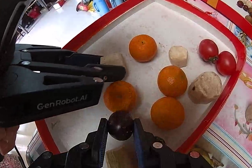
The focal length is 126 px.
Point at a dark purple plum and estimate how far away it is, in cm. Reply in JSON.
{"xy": [120, 125], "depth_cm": 11.0}
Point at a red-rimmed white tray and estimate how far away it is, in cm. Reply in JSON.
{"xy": [223, 84], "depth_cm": 12.4}
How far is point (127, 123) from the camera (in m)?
0.111
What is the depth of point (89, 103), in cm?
7.8
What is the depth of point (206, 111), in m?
0.121
